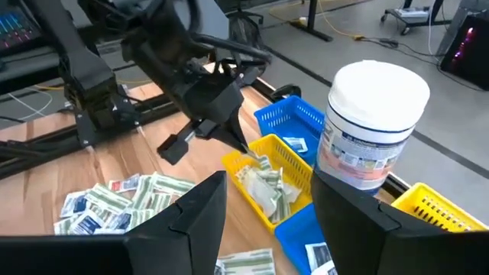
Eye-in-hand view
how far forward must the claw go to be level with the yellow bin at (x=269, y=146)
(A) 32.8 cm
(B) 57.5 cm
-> A
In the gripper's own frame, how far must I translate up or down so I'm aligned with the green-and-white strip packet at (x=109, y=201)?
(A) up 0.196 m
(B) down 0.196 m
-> B
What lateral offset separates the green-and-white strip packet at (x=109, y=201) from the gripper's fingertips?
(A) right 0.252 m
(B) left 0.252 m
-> B
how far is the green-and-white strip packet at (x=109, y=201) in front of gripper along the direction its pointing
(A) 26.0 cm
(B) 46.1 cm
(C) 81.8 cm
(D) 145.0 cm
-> A
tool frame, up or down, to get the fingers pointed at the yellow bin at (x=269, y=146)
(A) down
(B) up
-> A
